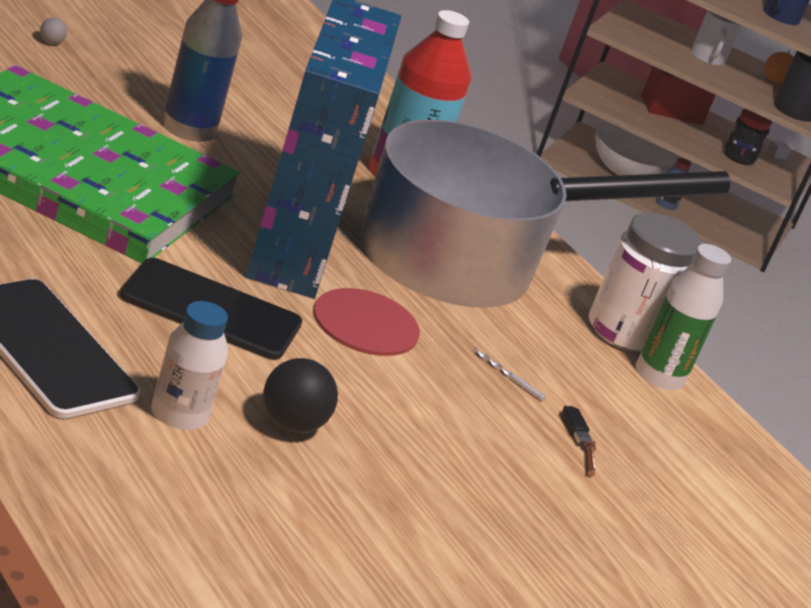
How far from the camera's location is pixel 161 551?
1.178m

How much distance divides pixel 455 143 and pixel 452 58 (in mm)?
79

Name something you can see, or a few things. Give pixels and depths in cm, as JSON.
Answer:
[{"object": "bottle", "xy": [684, 320], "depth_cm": 150.1}, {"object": "ball", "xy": [53, 30], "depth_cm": 173.0}]

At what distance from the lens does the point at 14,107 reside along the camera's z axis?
1567 mm

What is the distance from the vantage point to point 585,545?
1.319 metres

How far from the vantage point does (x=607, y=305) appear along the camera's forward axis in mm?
1562

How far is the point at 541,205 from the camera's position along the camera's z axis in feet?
5.339

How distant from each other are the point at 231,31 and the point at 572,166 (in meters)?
2.022

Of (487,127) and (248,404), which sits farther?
(487,127)

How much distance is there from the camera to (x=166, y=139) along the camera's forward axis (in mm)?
1599

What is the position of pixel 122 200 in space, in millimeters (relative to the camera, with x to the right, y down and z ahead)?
(-240, -88, 1489)

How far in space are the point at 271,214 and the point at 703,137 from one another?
7.204 ft

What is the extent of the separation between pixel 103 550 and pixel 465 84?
670 millimetres

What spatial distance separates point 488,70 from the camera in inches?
153.13

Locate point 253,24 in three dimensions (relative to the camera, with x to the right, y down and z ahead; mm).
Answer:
(-166, -306, 1925)

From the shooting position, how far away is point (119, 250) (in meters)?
1.467

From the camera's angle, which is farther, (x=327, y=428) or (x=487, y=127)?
(x=487, y=127)

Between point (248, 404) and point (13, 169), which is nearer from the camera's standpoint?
point (248, 404)
